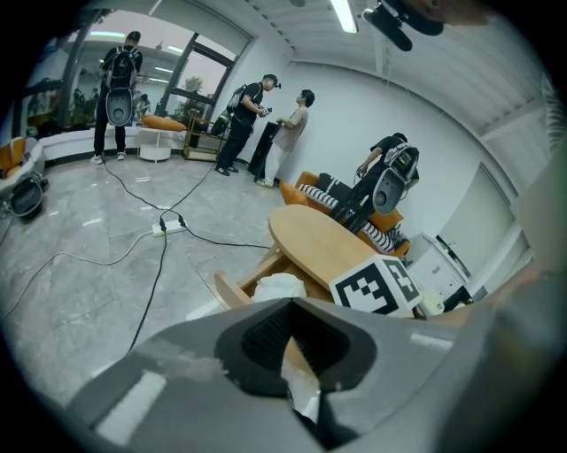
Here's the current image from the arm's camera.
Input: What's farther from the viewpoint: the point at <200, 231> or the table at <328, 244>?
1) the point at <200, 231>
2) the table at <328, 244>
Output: 1
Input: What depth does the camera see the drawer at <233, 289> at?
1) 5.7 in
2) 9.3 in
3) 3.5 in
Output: 2
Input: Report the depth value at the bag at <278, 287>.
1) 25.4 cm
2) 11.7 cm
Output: 1
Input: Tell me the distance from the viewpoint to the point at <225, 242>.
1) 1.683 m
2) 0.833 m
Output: 2
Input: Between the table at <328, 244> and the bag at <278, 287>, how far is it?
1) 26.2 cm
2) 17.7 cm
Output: 1
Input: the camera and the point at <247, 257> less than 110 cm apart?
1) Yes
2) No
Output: 1
